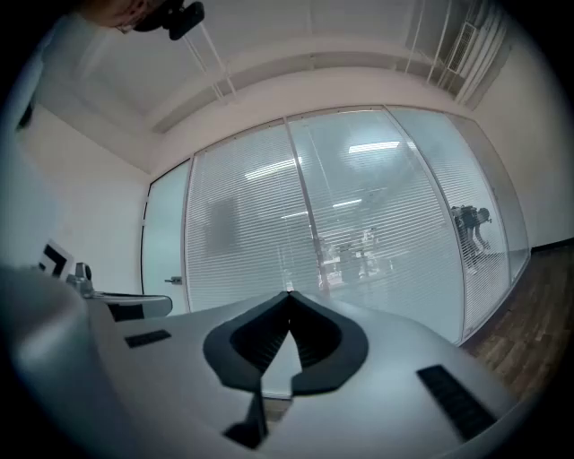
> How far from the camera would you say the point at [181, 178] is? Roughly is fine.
Roughly 142 cm.
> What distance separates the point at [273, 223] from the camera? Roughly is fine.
Roughly 102 cm.
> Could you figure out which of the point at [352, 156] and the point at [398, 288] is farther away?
The point at [352, 156].
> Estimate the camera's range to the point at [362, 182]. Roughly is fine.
Roughly 97 cm.
